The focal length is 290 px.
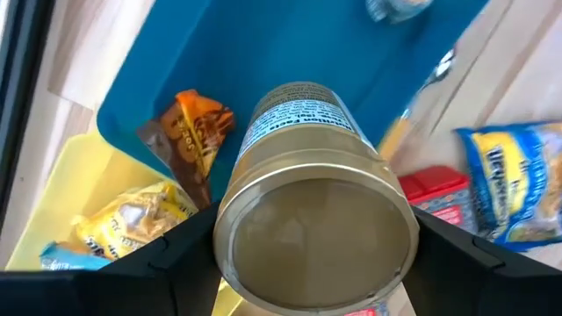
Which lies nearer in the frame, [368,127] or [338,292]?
[338,292]

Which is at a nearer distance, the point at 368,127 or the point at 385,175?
the point at 385,175

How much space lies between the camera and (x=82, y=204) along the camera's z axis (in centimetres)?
29.3

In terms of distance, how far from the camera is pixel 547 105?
28.0cm

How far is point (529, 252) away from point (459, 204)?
6.04 inches

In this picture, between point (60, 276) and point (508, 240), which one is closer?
point (60, 276)

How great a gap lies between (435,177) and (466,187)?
0.027m

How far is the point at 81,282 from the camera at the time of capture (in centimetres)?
3.6

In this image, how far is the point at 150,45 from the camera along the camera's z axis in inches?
8.40

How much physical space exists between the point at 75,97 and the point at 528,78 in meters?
0.438

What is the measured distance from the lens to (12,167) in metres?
0.283

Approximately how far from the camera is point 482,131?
275mm

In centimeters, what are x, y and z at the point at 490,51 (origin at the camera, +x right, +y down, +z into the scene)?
(19.6, -10.4, 26.6)

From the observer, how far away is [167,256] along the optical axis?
0.205 ft

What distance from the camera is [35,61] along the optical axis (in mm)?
256

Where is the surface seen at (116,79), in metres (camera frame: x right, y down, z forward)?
(-0.119, -0.058, 0.201)

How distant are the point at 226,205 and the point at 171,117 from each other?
0.125m
